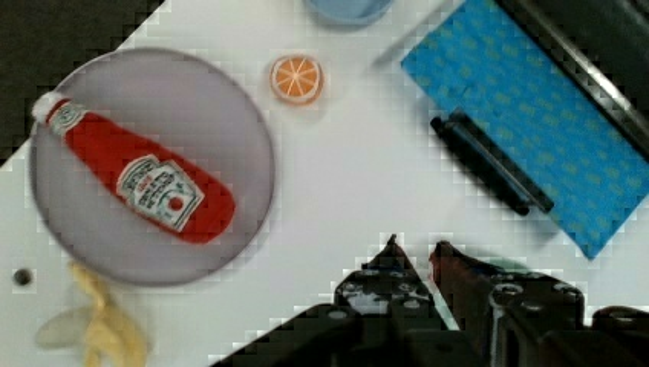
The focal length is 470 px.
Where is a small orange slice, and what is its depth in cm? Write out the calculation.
Location: (296, 77)
Endpoints: (296, 55), (296, 104)
Size in pixels = 104 - 55 = 49 px
Actual size ≈ 5.3 cm
Depth = focal length * actual size / size in pixels = 470 * 5.3 / 49 = 50.8 cm
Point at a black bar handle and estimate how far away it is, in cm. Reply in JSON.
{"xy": [490, 164], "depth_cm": 51.7}
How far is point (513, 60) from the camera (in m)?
0.51
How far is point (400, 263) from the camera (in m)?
0.15
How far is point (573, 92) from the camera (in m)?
0.51
